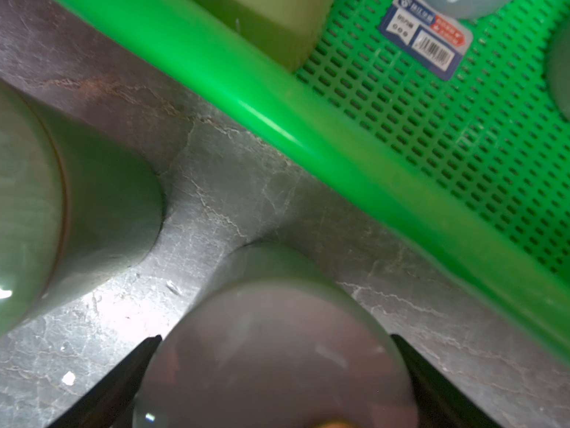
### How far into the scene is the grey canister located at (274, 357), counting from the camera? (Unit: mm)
64 millimeters

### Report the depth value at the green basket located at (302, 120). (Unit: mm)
53 millimeters

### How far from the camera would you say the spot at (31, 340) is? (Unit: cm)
13.6 centimeters

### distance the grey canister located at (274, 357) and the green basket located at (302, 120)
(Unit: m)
0.054 meters

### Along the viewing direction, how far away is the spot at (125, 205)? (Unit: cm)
9.9 centimeters

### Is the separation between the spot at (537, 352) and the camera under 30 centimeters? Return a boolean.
true

